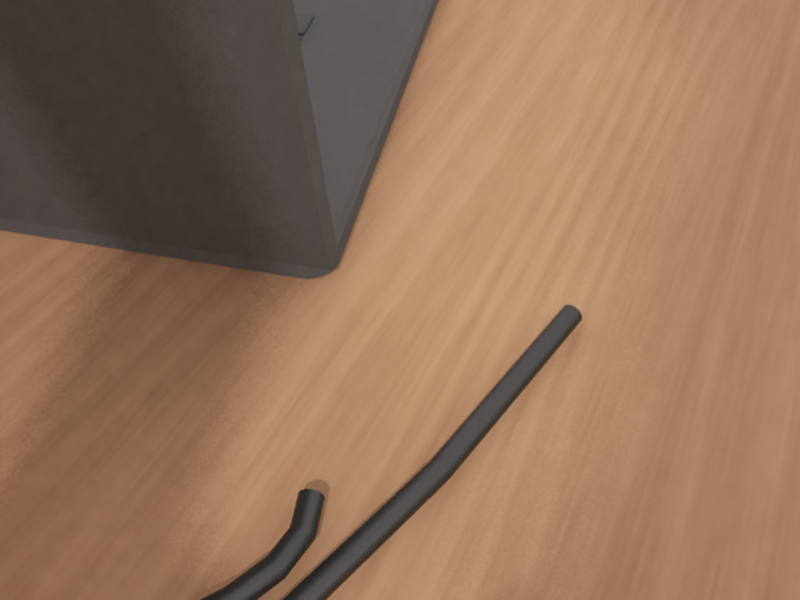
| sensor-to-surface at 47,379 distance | 21 cm |
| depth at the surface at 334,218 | 24 cm |
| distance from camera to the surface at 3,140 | 21 cm |
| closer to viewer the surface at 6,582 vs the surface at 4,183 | the surface at 6,582 |
